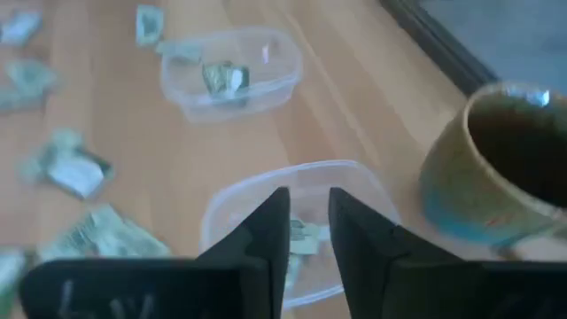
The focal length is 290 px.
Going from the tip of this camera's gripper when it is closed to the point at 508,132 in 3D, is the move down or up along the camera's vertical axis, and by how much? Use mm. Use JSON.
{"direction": "up", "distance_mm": 40}

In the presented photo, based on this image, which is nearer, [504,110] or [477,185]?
[477,185]

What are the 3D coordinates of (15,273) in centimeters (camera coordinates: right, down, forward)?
(-21.6, 9.2, 23.1)

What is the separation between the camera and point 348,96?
35.0cm

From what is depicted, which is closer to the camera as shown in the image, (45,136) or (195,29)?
(45,136)

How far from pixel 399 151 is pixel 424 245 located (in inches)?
10.37

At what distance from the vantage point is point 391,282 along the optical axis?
0.06 m

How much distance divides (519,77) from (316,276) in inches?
14.78

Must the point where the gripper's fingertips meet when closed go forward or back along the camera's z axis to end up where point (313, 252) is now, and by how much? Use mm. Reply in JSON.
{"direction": "forward", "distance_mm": 132}

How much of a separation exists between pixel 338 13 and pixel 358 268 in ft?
1.46

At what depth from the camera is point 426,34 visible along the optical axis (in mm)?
400

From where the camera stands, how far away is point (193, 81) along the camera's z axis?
0.35 meters

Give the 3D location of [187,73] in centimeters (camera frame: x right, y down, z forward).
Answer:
(-12.0, -10.6, 35.9)

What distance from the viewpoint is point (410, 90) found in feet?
1.18

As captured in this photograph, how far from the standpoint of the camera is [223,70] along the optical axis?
1.169 feet

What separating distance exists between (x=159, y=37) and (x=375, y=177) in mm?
339

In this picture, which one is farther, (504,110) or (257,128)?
(257,128)

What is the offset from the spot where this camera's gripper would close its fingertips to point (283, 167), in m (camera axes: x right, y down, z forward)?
(-0.012, -0.010, 0.186)

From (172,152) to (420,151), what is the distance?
0.26 metres

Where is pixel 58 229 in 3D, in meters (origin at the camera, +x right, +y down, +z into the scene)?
(-0.198, 0.063, 0.252)

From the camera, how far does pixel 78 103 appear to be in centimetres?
32.9

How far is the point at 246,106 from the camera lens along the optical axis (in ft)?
1.04

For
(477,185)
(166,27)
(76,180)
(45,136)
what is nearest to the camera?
(477,185)

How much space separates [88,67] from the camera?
360 mm

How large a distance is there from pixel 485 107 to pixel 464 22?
1.005 ft

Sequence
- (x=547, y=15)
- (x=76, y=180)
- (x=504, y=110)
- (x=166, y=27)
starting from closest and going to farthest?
(x=504, y=110) < (x=76, y=180) < (x=166, y=27) < (x=547, y=15)

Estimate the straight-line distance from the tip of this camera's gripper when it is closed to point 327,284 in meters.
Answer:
0.15
